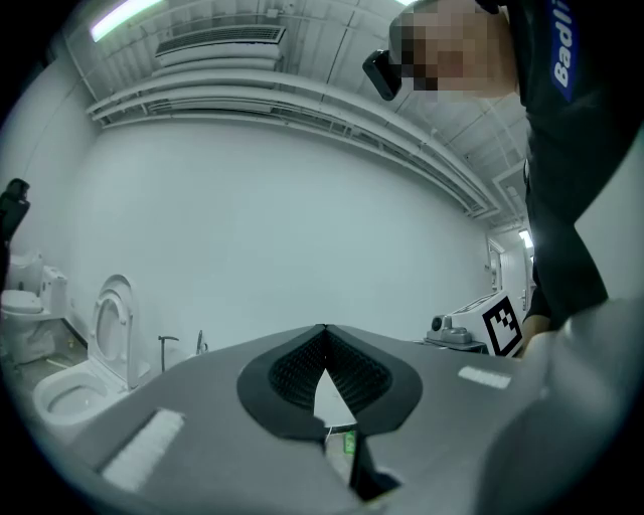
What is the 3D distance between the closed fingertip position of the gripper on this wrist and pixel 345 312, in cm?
95.5

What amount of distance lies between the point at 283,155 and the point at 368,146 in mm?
794

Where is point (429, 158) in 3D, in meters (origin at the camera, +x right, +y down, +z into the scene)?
(1.038, -0.925, 1.175)

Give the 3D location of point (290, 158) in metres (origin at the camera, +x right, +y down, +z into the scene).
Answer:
(-0.276, -0.780, 1.129)

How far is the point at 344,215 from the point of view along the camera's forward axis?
1146mm

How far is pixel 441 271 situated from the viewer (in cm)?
135.0

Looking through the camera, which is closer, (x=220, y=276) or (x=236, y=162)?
(x=220, y=276)

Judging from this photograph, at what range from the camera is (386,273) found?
1143 mm

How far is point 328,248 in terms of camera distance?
1.05 meters

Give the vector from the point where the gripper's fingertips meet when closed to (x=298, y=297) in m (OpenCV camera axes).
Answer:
(-0.166, 0.230, 0.813)

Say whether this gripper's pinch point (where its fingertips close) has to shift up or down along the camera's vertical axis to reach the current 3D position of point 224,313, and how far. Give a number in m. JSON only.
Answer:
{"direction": "down", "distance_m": 0.313}

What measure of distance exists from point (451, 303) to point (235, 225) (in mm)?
2127

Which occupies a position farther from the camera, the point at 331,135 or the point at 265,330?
the point at 331,135

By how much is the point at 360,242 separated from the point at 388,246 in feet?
0.89

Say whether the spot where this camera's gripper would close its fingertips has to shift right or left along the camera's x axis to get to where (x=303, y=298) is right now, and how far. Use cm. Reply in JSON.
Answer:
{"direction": "left", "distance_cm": 13.6}

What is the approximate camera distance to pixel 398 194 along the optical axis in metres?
1.39

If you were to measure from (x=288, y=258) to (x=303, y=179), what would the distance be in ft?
2.07

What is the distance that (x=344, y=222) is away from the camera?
1133 mm

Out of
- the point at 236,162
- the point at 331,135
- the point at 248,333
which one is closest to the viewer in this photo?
the point at 248,333

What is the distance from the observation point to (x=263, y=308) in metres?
0.85

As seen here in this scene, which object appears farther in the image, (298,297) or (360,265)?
(360,265)

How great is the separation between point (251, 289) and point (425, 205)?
186.2 cm

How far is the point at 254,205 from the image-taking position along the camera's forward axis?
3.167 ft

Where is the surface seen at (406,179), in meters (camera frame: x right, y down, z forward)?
(0.924, -0.817, 1.489)

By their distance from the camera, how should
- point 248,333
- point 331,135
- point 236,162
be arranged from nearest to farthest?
point 248,333, point 236,162, point 331,135

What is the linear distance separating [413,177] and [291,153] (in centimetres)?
139.8

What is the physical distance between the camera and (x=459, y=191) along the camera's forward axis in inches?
63.40
